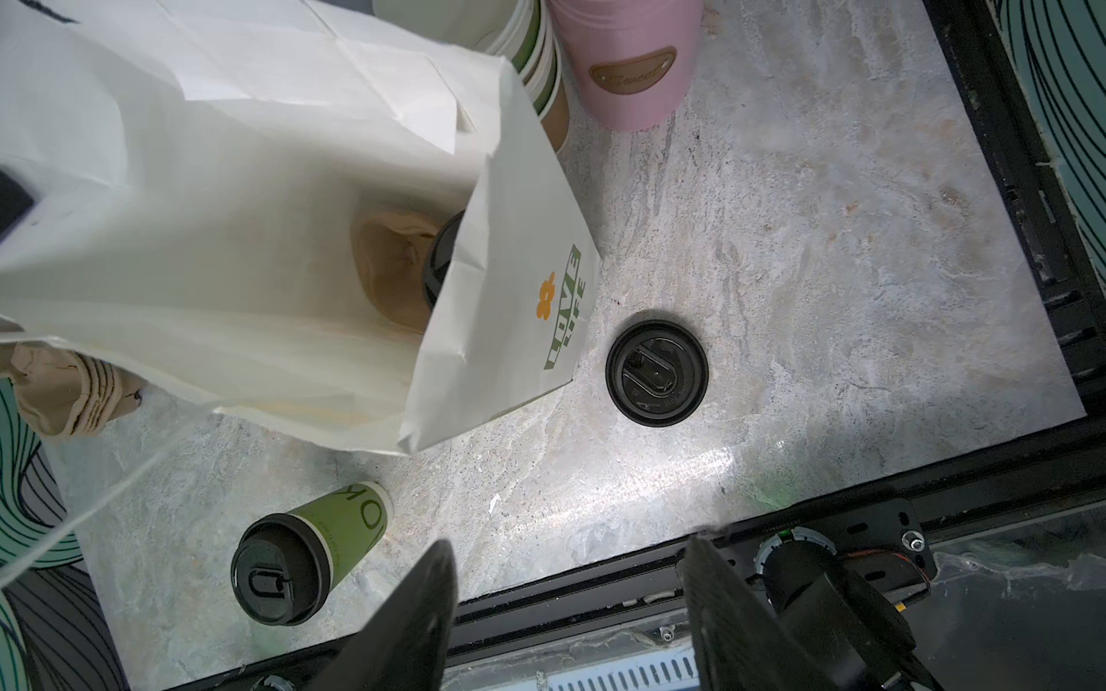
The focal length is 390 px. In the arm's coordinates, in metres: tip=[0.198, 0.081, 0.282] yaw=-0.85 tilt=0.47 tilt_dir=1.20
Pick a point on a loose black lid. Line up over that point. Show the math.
Loose black lid: pixel (658, 372)
Going straight down, the gripper lands at: (629, 385)
Gap right in the image ≈ 0.024 m
Gap up in the image ≈ 0.011 m
Image right, in the arm's axes = (cos(yaw), sin(yaw)) = (cos(-0.85), sin(-0.85)) = (0.660, -0.751)
Image up, in the arm's axes = (-sin(yaw), cos(yaw)) = (0.751, 0.660)
Move = gap right × image right + gap up × image up = 0.024 × (0.660, -0.751) + 0.011 × (0.751, 0.660) = (0.024, -0.011) m
Target = tip + move = (0.198, 0.081) + (0.024, -0.011) = (0.222, 0.070) m
Distance to move = √(0.024² + (-0.011)²) = 0.026 m
Lined up before moving (within 0.02 m)? 0.026 ≥ 0.02, so no
